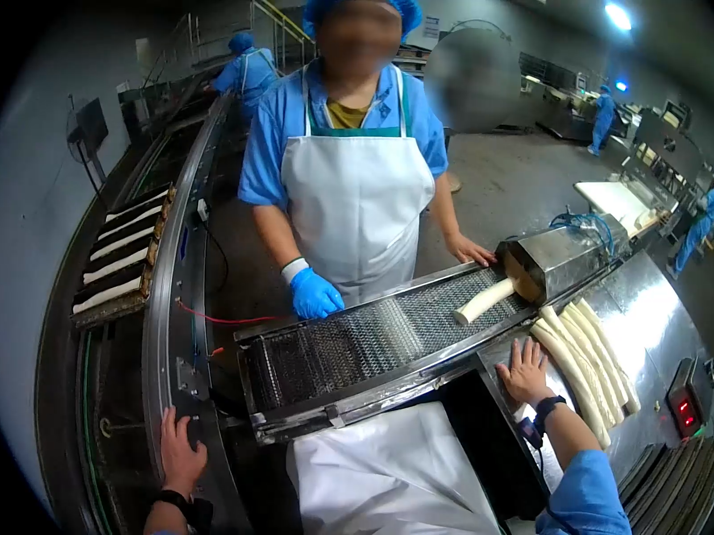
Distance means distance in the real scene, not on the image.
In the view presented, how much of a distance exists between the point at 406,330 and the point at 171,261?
0.751 meters

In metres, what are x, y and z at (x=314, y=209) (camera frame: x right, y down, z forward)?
(-0.092, -0.124, 0.580)

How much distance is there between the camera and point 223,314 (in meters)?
1.882

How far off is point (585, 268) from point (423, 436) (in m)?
0.692

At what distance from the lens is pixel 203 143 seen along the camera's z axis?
146.8 cm

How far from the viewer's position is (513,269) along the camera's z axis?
0.665m

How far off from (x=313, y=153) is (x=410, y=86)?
268 mm

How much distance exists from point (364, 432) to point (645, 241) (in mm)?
1728

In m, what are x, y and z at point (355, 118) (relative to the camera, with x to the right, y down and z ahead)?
(-0.009, -0.298, 0.490)

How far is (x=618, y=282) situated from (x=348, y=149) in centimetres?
106.6

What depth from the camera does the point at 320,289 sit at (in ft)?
2.009

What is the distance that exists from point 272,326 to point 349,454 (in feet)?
1.215

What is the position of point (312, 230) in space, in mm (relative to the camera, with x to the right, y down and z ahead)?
(-105, -85, 632)

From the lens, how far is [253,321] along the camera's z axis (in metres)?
0.699

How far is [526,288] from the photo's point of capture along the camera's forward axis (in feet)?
2.063

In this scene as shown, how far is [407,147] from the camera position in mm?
535

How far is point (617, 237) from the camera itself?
0.694 metres

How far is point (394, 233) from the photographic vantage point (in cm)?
63.4
